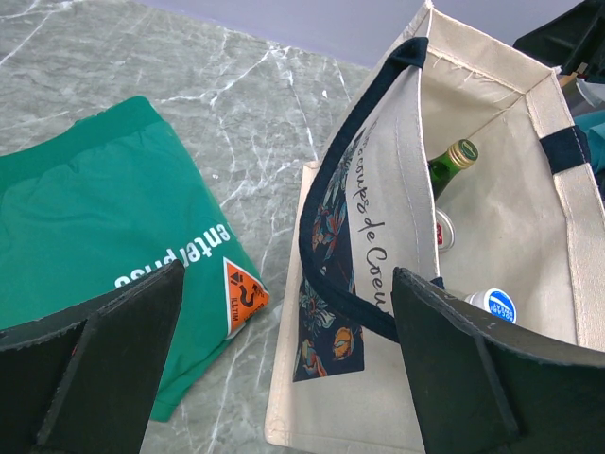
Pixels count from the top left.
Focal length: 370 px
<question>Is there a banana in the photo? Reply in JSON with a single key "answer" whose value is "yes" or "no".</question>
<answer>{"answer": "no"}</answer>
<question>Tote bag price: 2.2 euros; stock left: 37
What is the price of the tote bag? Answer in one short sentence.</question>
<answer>The tote bag costs 2.2 euros.</answer>
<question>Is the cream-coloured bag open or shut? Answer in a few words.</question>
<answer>It is open.</answer>
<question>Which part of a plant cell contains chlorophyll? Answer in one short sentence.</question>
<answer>Chlorophyll is found in the chloroplasts.</answer>
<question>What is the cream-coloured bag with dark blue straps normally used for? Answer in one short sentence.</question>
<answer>It is normally used for carrying shopping or other belongings.</answer>
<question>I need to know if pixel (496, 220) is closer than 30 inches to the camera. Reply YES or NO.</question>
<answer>YES</answer>
